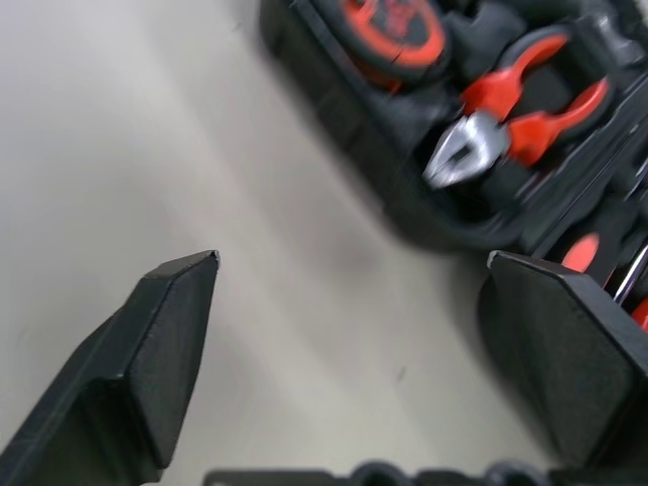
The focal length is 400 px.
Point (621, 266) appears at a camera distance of 17 centimetres.
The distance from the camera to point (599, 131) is 18 centimetres.
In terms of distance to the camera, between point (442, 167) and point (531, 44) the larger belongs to point (531, 44).
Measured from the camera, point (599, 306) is 7 centimetres away.
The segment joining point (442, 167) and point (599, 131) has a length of 10 centimetres.
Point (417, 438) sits 13 centimetres from the camera.
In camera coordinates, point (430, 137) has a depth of 15 centimetres.
